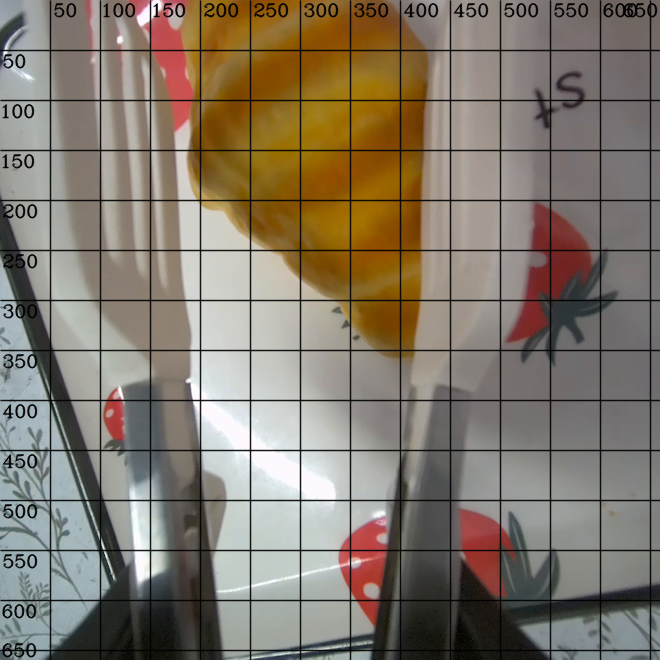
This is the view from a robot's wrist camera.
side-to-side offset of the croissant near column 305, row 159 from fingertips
Right: 0.3 centimetres.
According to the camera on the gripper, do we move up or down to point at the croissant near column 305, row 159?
Up.
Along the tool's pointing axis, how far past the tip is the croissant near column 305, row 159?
4.0 centimetres.
